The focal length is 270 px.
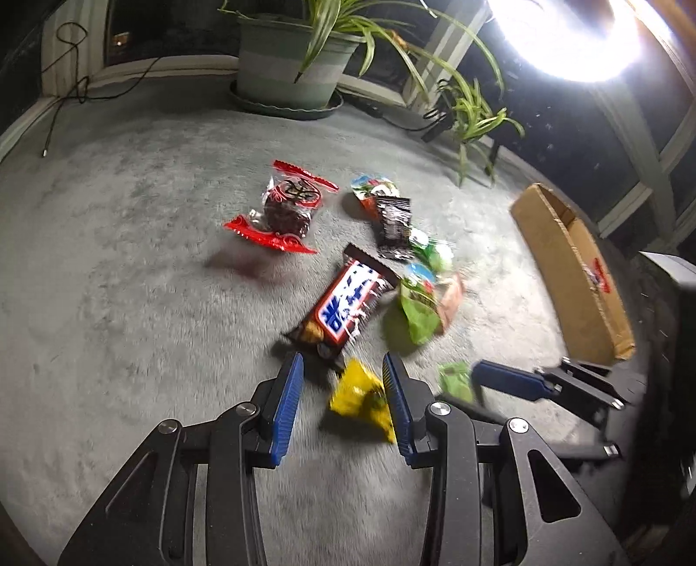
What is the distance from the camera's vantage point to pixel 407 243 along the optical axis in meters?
0.197

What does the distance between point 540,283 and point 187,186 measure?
379mm

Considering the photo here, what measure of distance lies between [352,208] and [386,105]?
0.307 m

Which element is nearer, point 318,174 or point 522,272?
point 318,174

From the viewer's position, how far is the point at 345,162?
9.50 inches

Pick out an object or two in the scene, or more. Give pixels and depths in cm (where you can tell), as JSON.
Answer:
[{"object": "cable", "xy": [78, 87]}, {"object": "smaller plant", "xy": [474, 113], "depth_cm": 25.6}, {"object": "big potted plant", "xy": [296, 57]}, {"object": "yellow packet", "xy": [361, 399], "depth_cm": 12.3}]

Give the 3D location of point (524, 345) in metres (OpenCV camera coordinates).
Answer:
(0.165, 0.052, 0.201)

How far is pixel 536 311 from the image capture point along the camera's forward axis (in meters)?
0.233

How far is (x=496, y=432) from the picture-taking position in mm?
67

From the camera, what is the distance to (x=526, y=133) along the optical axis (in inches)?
17.24

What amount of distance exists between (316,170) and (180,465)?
0.756 ft

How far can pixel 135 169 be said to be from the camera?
16.1cm

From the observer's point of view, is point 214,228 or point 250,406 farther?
point 214,228

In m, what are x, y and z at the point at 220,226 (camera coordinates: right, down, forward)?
(-0.081, -0.041, 0.162)

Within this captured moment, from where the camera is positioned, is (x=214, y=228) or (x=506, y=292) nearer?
(x=214, y=228)

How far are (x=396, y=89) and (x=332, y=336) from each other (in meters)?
0.491

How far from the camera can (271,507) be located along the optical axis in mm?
93

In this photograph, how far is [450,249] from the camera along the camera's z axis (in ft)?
0.738
